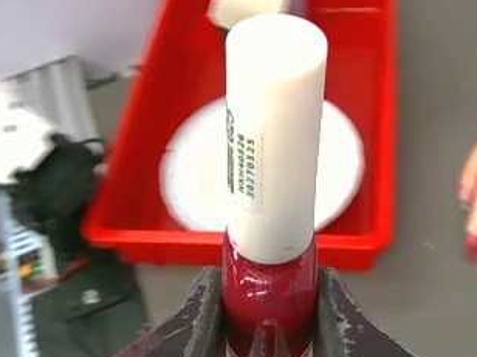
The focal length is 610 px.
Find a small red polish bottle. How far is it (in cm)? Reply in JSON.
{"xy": [274, 53], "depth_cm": 8.8}
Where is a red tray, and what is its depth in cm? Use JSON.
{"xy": [353, 6], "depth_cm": 82.9}
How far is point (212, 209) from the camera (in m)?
0.628
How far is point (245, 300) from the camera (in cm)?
11.9
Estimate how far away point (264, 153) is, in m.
0.098
